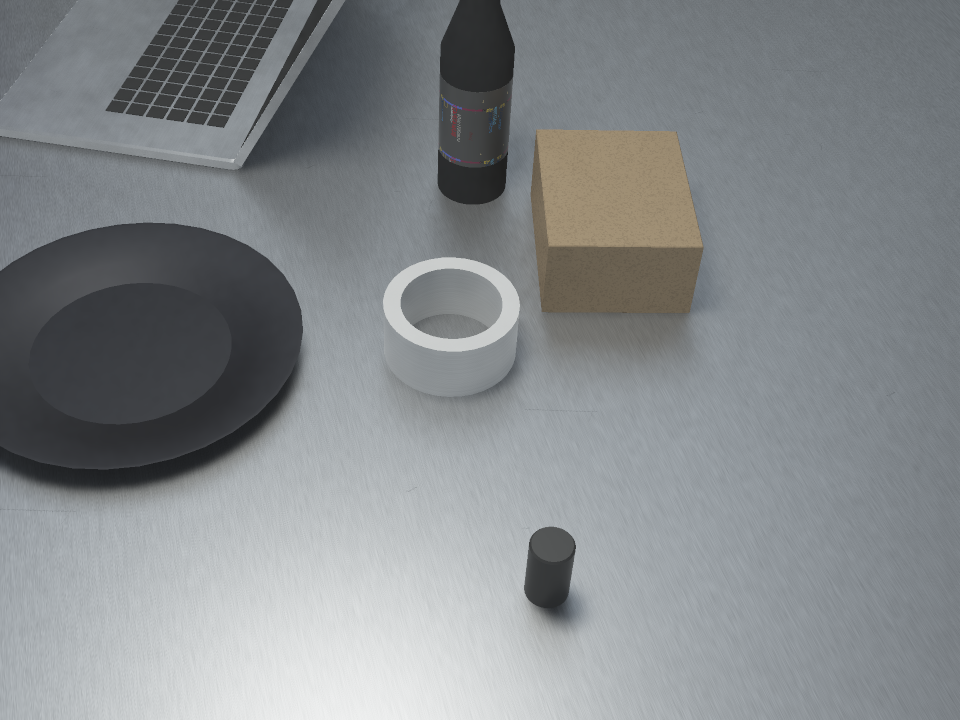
Is the plate at (139,344) at a shallower depth than the cylinder at (549,567)? -> no
Let me check the distance from the cylinder at (549,567) to the plate at (139,344). -> Roughly 376 millimetres in a straight line.
If I'm looking through this camera, how far away is the spot at pixel (263,125)? -> Depth: 1088 millimetres.
checking depth order, the box at (613,222) or the spot at pixel (100,9) nearer the camera? -> The box at (613,222) is closer.
